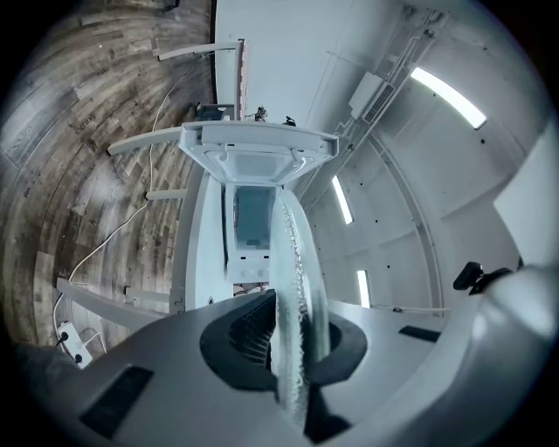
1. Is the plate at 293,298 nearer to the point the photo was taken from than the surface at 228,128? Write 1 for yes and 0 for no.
1
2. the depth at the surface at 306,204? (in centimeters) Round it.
495 cm
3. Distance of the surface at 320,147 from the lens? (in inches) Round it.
7 in
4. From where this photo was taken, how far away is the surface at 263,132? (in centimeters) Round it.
16 cm
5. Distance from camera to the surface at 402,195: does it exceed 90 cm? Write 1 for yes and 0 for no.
1
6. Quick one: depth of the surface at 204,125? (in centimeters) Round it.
14 cm
